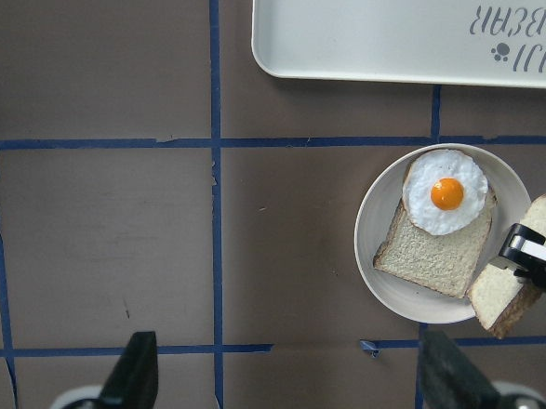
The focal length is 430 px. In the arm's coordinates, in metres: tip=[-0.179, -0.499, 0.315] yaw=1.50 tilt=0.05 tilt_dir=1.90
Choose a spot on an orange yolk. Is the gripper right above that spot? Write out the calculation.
Orange yolk: pixel (446, 193)
Where the gripper would land: (252, 212)
Error right in the image: about 0.198 m
Error up in the image: about 0.019 m
Image right, in the arm's axes = (cos(yaw), sin(yaw)) = (cos(1.50), sin(1.50)) = (0.071, 0.997)
Image up, in the arm's axes = (-sin(yaw), cos(yaw)) = (-0.997, 0.071)
Move = error right * image right + error up * image up = 0.198 * (0.071, 0.997) + 0.019 * (-0.997, 0.071) = (-0.005, 0.199) m
Goal = tip + move = (-0.179, -0.499) + (-0.005, 0.199) = (-0.184, -0.300) m
Length of the move = sqrt((-0.005)^2 + 0.199^2) = 0.199 m
Lined up (within 0.02 m)? 0.199 >= 0.02, so no
